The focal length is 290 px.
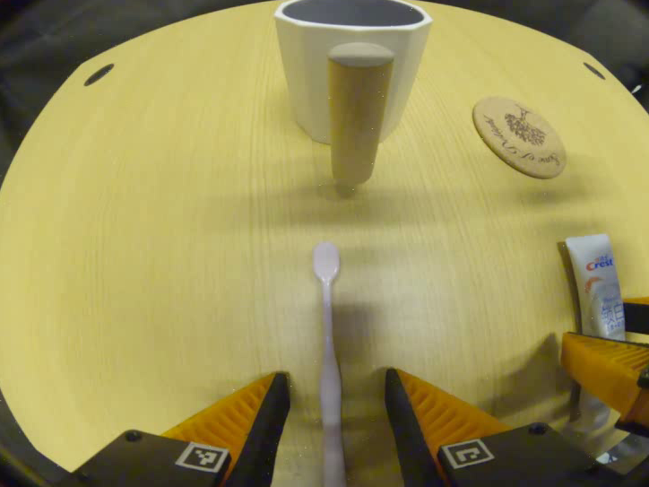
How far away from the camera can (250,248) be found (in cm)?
15.6

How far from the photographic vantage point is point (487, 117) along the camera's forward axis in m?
0.185

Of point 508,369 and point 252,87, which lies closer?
point 508,369

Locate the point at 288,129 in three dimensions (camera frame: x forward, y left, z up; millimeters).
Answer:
(179, 25, 88)

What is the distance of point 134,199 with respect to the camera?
168mm

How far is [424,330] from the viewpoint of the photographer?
140 mm

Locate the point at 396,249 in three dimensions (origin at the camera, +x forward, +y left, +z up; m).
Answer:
(0.154, -0.040, -0.004)

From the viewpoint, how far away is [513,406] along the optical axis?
0.123 metres

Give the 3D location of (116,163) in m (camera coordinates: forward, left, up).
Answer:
(0.179, 0.168, 0.075)

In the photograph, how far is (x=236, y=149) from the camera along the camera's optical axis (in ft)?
0.577

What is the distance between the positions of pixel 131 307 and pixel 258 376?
0.094 m

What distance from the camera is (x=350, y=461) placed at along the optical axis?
11.7 centimetres

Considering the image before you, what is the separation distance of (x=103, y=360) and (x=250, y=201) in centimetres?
16.1

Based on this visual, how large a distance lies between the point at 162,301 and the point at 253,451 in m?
0.115

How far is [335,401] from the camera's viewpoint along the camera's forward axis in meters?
0.125

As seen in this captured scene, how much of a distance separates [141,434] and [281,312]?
0.326ft

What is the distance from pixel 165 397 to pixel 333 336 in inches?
4.48

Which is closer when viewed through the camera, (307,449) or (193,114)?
(307,449)

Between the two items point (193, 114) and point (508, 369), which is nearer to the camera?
point (508, 369)

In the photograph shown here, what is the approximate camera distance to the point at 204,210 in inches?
6.42

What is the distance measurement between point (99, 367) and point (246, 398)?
129 millimetres
